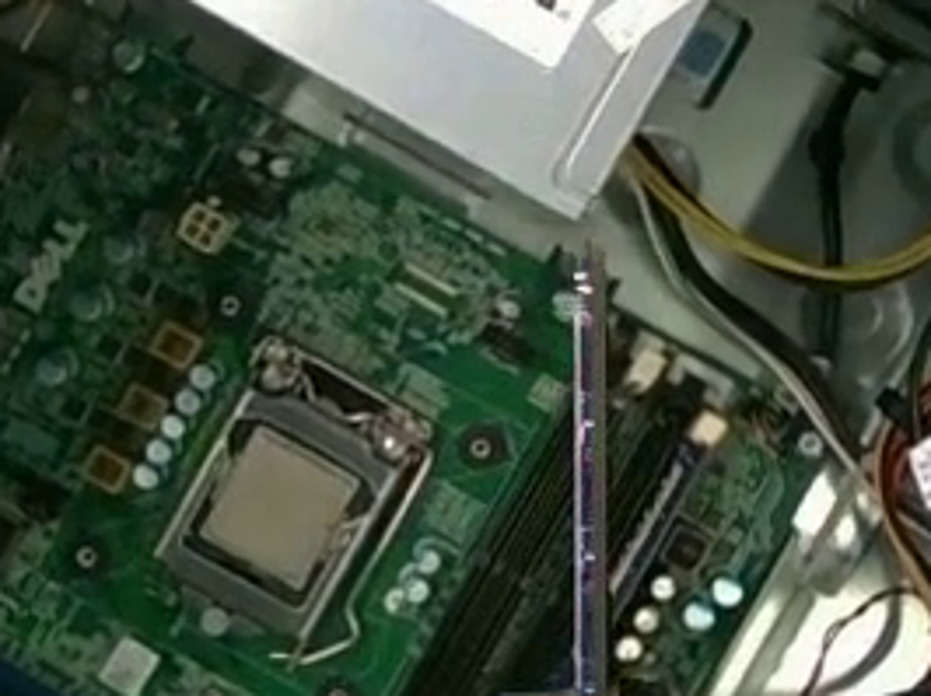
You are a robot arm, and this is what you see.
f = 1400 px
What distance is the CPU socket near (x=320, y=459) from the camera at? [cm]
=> 35.2
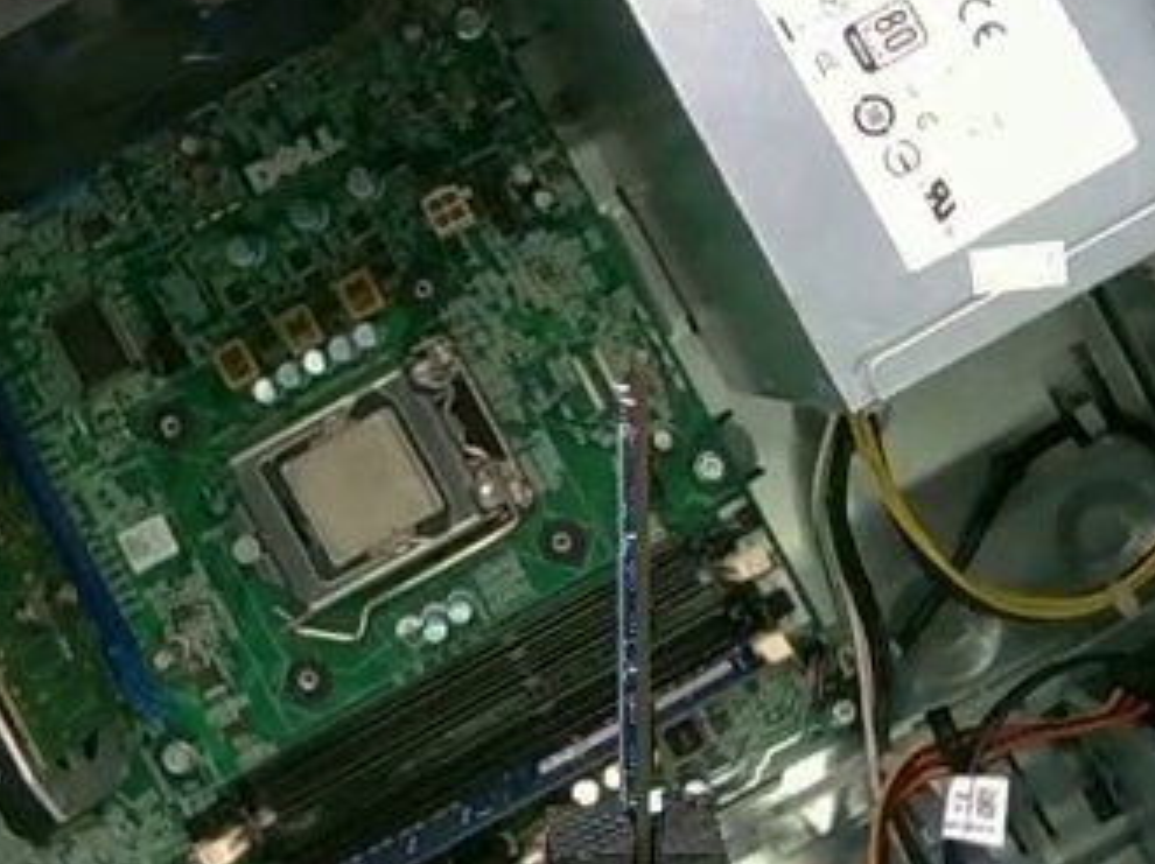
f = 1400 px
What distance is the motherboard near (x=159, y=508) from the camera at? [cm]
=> 36.0
